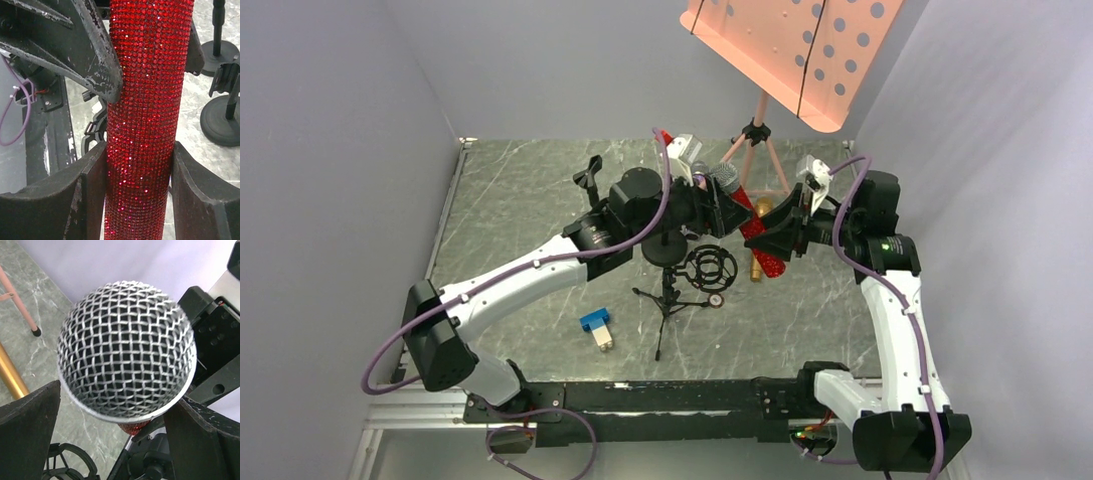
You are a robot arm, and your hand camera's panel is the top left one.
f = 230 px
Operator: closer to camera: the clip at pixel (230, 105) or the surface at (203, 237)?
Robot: the surface at (203, 237)
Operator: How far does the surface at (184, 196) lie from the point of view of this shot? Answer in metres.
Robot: around 0.080 metres
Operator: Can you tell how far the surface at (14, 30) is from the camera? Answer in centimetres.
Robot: around 13.2 centimetres
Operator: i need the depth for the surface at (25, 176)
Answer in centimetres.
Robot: around 54.5 centimetres
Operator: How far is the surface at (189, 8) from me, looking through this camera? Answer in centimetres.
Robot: around 9.6 centimetres
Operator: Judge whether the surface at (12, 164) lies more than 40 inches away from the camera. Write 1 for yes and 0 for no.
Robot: 0
